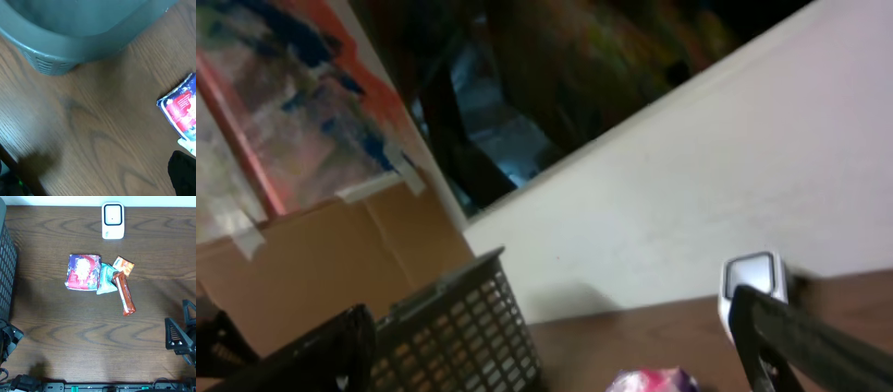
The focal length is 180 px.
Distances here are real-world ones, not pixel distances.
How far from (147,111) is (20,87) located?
0.309 metres

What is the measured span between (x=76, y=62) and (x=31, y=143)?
0.292 metres

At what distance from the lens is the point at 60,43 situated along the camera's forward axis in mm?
120

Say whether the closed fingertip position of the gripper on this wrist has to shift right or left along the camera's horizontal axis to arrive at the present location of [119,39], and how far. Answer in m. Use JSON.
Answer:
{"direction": "right", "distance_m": 0.025}

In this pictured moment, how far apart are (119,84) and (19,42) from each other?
0.350 metres

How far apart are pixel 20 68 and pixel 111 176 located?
1.045 feet

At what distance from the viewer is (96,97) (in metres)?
0.421

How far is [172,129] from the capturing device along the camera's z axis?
47.6 centimetres

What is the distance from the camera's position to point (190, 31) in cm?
53.9

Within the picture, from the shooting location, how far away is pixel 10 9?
11.2 cm

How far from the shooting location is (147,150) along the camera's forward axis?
1.461 feet

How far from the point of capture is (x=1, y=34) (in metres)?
0.110

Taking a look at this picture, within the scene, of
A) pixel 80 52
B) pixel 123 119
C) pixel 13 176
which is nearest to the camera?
pixel 80 52

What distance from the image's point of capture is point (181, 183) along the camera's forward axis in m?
0.089

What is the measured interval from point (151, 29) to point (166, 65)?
10.7 centimetres

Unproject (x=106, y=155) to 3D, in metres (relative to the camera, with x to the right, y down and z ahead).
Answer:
(0.020, 0.133, 0.412)

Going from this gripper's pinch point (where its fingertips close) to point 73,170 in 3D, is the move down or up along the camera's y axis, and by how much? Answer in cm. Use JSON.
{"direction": "down", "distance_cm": 12.5}

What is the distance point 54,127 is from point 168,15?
0.443m

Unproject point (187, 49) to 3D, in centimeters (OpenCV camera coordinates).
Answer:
(25.5, -14.0, 52.6)

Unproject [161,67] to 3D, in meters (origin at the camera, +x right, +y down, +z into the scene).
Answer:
(0.171, -0.081, 0.490)

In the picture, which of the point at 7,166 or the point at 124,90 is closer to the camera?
the point at 7,166

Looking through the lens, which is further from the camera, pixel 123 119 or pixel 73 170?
pixel 123 119

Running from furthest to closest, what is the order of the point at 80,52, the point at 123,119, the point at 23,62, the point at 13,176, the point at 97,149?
the point at 123,119, the point at 97,149, the point at 23,62, the point at 13,176, the point at 80,52

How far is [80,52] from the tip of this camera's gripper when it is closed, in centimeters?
7.2

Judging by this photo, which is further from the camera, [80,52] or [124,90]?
[124,90]

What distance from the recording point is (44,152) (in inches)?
14.59

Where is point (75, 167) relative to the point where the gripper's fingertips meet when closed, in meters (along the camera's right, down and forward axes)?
(-0.042, 0.119, 0.292)
